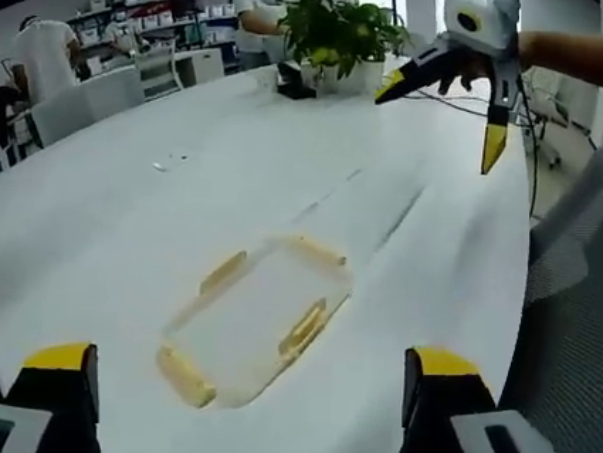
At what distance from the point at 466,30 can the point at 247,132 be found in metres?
0.494

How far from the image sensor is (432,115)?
0.712 metres

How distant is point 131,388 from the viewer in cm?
19.9

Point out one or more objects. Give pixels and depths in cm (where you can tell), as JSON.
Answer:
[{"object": "white table", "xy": [88, 243], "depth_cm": 34.2}, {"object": "clear container", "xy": [256, 321]}, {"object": "potted plant", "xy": [341, 33], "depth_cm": 70.7}]

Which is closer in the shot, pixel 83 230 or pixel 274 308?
pixel 274 308

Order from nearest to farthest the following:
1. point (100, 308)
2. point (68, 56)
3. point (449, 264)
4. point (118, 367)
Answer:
1. point (118, 367)
2. point (100, 308)
3. point (449, 264)
4. point (68, 56)

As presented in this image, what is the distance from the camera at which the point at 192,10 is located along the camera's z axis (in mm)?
3391

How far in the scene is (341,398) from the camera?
0.207m

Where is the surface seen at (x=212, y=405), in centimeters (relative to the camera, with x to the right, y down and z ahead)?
(-6.4, 14.1, 19.8)

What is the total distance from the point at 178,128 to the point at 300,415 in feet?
2.261

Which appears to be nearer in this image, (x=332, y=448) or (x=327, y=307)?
(x=332, y=448)

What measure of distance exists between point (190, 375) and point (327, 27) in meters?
0.855

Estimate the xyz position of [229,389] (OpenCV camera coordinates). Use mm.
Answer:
(-53, 131, 210)

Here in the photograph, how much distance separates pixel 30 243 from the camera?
1.099 ft

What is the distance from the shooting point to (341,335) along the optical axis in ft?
0.828

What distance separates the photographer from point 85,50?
3569mm

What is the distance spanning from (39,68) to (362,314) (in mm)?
2560

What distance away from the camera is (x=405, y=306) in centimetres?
27.4
